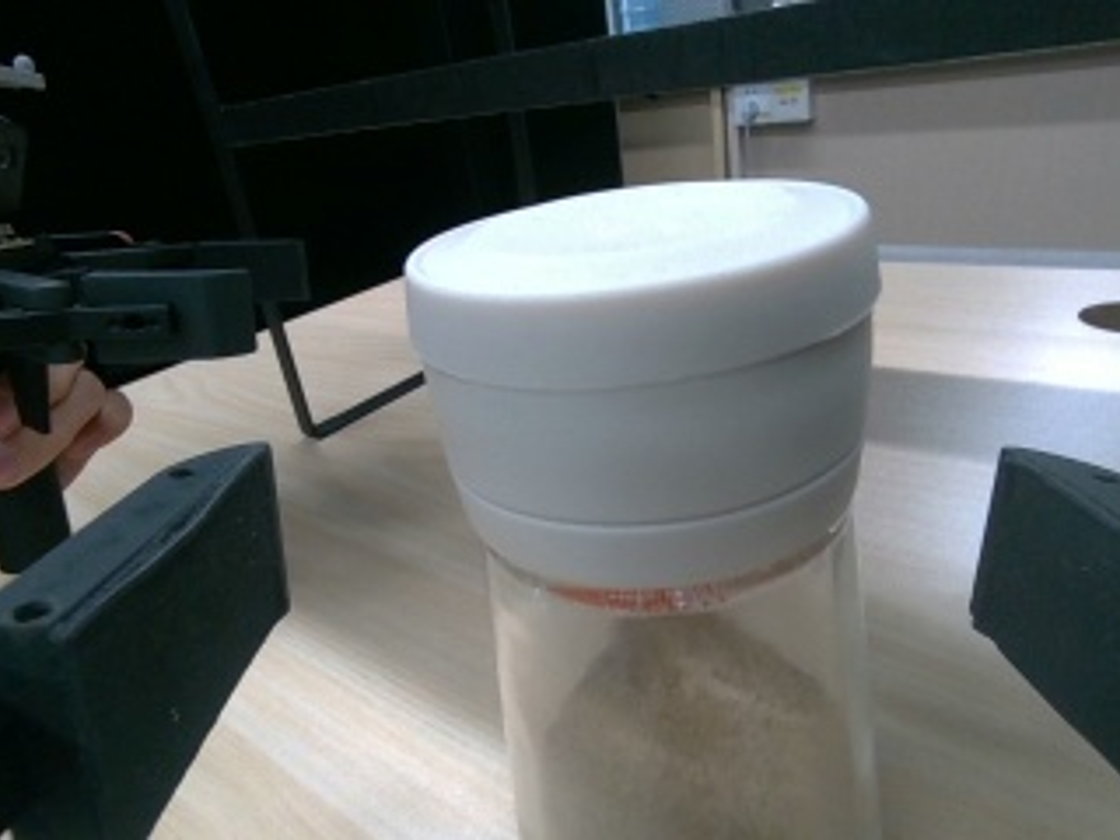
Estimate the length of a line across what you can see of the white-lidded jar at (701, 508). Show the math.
True span: about 4.9 cm
Edge pixels: (467, 513), (849, 506)
Apparent span = sqrt((849 - 467)^2 + (513 - 506)^2) = 382 px
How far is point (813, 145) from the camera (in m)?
1.65
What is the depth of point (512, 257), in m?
0.09
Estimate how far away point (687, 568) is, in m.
0.09
